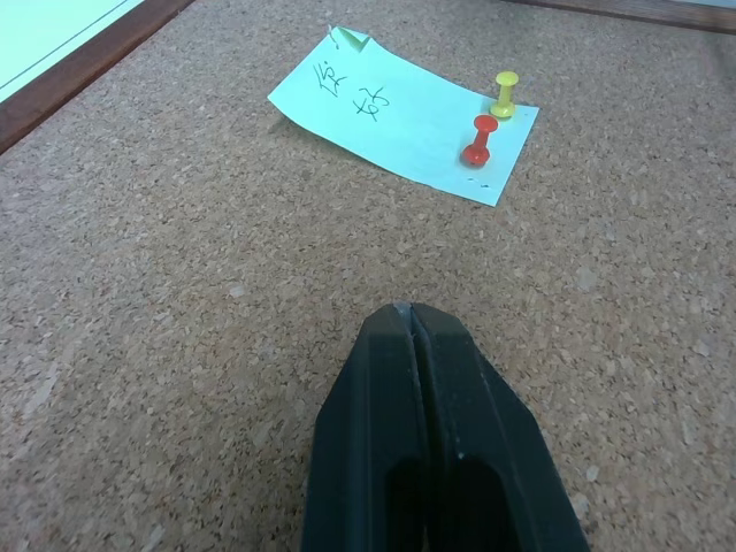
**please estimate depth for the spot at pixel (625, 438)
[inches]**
3.6 inches

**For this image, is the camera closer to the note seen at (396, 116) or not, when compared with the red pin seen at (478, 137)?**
no

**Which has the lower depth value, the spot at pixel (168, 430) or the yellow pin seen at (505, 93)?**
the spot at pixel (168, 430)

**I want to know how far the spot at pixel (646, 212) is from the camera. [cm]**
12.6 centimeters

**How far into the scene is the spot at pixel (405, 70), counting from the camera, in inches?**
6.4 inches

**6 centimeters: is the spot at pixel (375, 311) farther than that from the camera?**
yes

